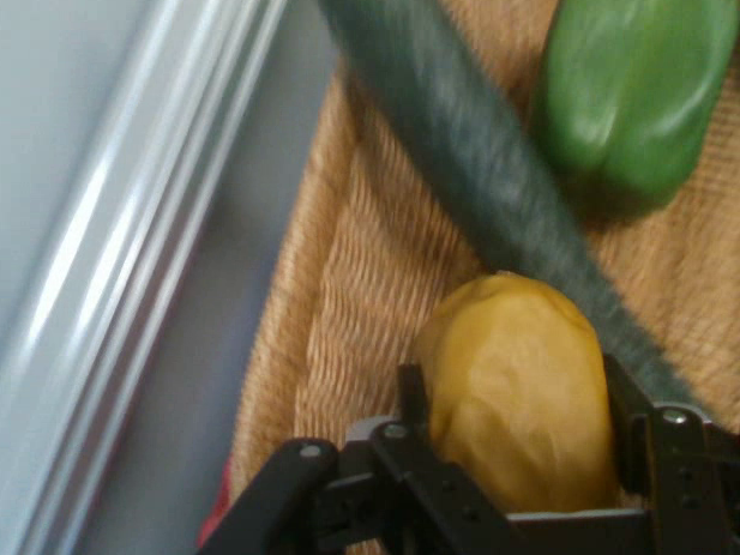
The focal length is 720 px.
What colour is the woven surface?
Golden brown

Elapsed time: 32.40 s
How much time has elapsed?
The elapsed time is 32.40 s.

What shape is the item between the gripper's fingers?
Rounded and blocky

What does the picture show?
A black robotic gripper is around a wrinkled yellow vegetable on a brown woven surface, with a long dark green vegetable and a green pepper nearby.

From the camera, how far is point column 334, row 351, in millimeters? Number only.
282

